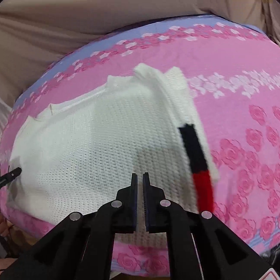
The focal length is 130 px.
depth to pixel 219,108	6.8in
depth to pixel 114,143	6.5in
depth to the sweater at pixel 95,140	7.0in
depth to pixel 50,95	13.7in
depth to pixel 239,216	4.2in
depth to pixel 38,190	6.2in
